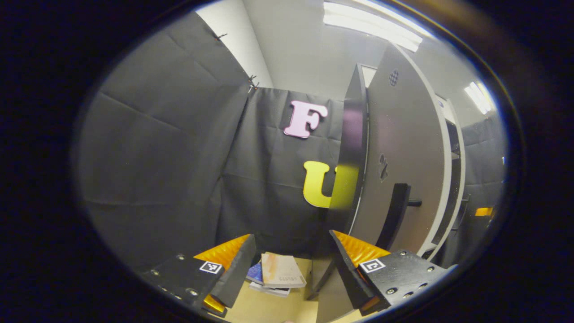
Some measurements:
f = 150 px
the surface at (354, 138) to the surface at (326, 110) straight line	0.911 meters
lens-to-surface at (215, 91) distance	0.705 meters
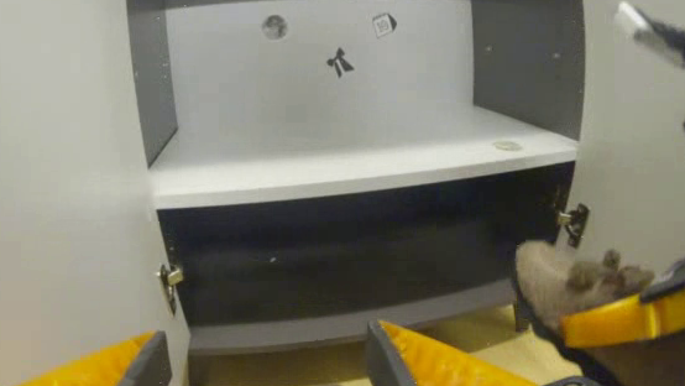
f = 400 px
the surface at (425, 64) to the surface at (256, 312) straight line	0.470 meters
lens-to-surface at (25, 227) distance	0.120 meters
